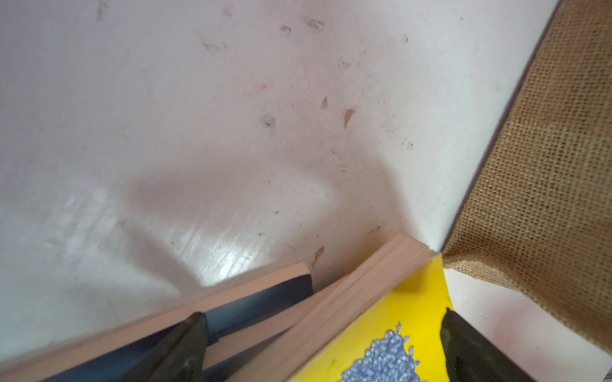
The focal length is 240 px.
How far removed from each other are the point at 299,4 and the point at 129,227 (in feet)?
0.309

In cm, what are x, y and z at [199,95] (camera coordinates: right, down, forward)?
(-3.5, -3.0, 8.4)

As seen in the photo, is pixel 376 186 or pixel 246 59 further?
pixel 376 186

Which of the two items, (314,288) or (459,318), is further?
(314,288)

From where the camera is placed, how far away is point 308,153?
4.04 inches

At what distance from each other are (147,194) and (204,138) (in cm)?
2.6

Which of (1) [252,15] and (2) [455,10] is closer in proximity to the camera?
(1) [252,15]

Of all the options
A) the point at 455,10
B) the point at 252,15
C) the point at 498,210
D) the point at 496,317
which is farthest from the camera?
the point at 496,317

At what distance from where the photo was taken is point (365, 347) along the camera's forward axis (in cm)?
9.7

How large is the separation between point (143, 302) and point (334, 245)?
82 millimetres

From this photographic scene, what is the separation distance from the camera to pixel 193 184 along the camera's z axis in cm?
9.1

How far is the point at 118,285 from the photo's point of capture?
0.092 meters

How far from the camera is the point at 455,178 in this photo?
14.0 cm

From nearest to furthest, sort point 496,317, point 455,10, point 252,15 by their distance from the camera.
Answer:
point 252,15 → point 455,10 → point 496,317

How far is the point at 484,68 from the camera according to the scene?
0.405 feet

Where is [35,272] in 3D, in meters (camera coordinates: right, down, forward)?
(-0.085, 0.024, 0.083)

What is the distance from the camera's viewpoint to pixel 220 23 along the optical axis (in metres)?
0.080

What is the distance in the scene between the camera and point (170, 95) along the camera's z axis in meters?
0.081

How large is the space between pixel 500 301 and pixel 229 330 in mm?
227

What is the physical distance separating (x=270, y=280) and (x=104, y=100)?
8.4 centimetres

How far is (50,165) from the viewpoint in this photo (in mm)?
76

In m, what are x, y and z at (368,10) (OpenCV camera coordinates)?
(0.025, -0.067, 0.094)
